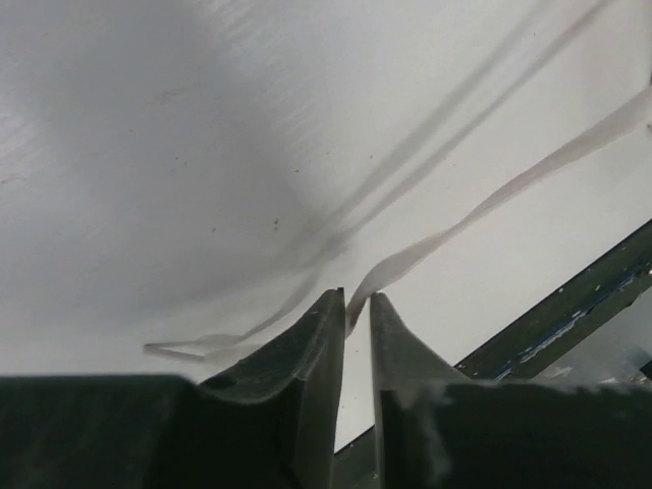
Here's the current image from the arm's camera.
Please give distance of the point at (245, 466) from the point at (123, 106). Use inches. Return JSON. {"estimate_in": 3.2}
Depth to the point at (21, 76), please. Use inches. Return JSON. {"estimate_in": 3.6}
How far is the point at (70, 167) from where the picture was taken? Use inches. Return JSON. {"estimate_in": 4.1}
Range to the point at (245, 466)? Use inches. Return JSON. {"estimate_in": 2.1}
